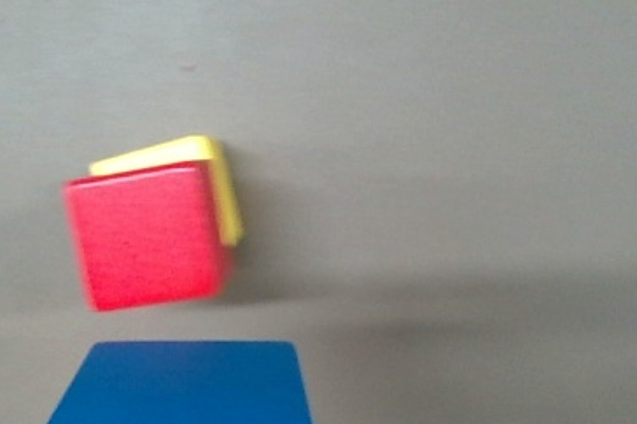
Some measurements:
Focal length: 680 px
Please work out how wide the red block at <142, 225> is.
about 5.1 centimetres
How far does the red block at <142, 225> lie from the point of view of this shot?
about 23.6 centimetres
